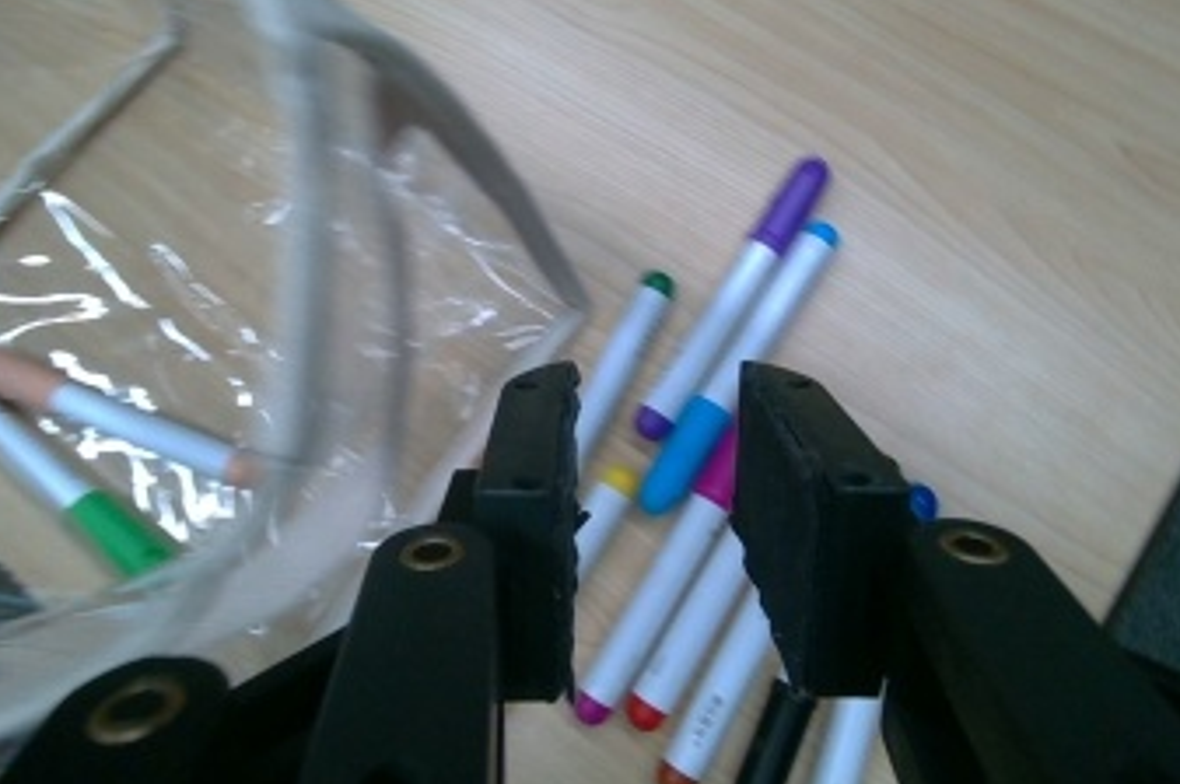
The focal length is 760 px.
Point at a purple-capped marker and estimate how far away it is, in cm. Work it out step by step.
Position in the image: (796, 201)
Edges: (642, 435), (820, 163)
Apparent size = √((820 - 642)² + (435 - 163)²) = 325 px
Real size ≈ 13.3 cm
Distance = focal length · real size / apparent size = 760 · 13.3 / 325 = 31.1 cm
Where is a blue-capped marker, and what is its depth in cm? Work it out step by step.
Position in the image: (702, 421)
Edges: (647, 510), (825, 225)
Apparent size = √((825 - 647)² + (510 - 225)²) = 336 px
Real size ≈ 13.3 cm
Distance = focal length · real size / apparent size = 760 · 13.3 / 336 = 30.1 cm
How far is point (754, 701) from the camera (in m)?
0.275
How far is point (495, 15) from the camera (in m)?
0.353
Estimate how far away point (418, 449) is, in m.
0.304
